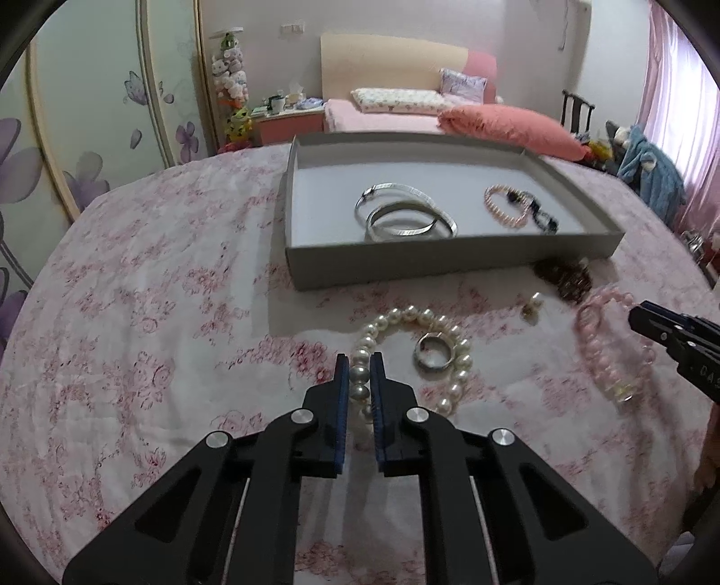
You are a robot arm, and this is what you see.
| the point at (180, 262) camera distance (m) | 0.19 |
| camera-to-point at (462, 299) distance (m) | 0.17 |
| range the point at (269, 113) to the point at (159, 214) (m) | 1.77 |
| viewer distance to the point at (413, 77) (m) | 1.65 |
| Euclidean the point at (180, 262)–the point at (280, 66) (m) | 2.14 |
